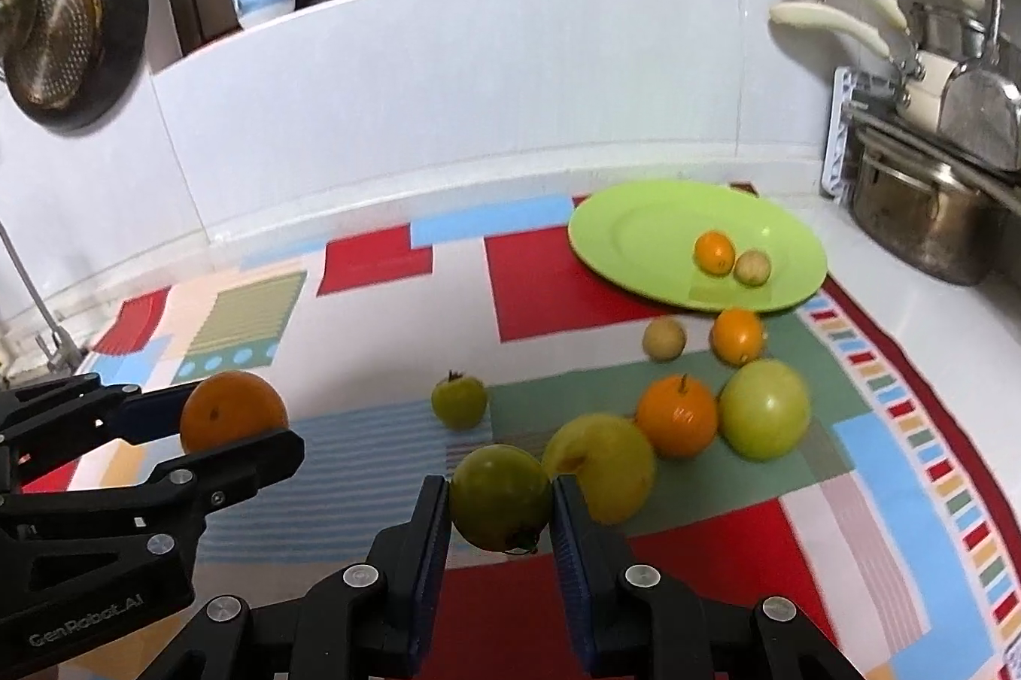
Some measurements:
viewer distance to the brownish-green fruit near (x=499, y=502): 10.5 centimetres
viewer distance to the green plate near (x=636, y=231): 38.1 centimetres
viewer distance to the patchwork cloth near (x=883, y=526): 16.1 centimetres
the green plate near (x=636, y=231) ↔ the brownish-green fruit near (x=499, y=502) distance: 33.5 centimetres
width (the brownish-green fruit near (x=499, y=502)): 2.5 centimetres
